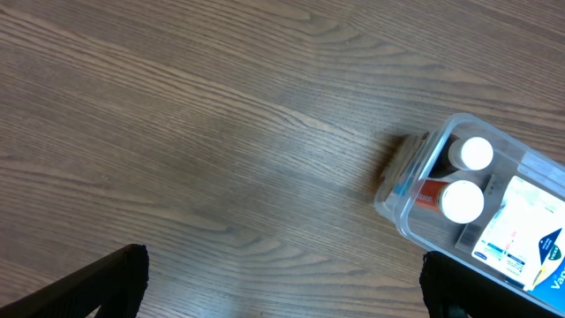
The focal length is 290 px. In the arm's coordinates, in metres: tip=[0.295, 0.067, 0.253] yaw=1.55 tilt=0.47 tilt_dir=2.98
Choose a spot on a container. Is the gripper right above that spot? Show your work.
Container: pixel (425, 226)
Where the gripper would land: (267, 189)
Error right in the picture ~ 0.204 m
Error up in the picture ~ -0.047 m
Picture right, in the arm's axes = (cos(yaw), sin(yaw)) = (cos(1.55), sin(1.55)) = (0.021, 1.000)
Picture up, in the arm's axes = (-sin(yaw), cos(yaw)) = (-1.000, 0.021)
Move = error right * picture right + error up * picture up = 0.204 * (0.021, 1.000) + (-0.047) * (-1.000, 0.021) = (0.051, 0.203) m
New position = tip + move = (0.295, 0.067) + (0.051, 0.203) = (0.346, 0.270) m
Length of the move = sqrt(0.051**2 + 0.203**2) = 0.209 m
Lined up (within 0.02 m)? 0.209 >= 0.02, so no
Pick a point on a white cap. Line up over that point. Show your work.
White cap: pixel (462, 198)
Where the gripper would land: (267, 189)
Error right in the picture ~ 0.151 m
Error up in the picture ~ 0.007 m, after correcting for the viewing angle (in raw pixels, the point is below the landing spot)
Picture right, in the arm's axes = (cos(yaw), sin(yaw)) = (cos(1.55), sin(1.55)) = (0.021, 1.000)
Picture up, in the arm's axes = (-sin(yaw), cos(yaw)) = (-1.000, 0.021)
Move = error right * picture right + error up * picture up = 0.151 * (0.021, 1.000) + 0.007 * (-1.000, 0.021) = (-0.004, 0.151) m
New position = tip + move = (0.295, 0.067) + (-0.004, 0.151) = (0.291, 0.218) m
Length of the move = sqrt((-0.004)**2 + 0.151**2) = 0.151 m
Lined up to begin with (within 0.02 m)? 0.151 >= 0.02, so no
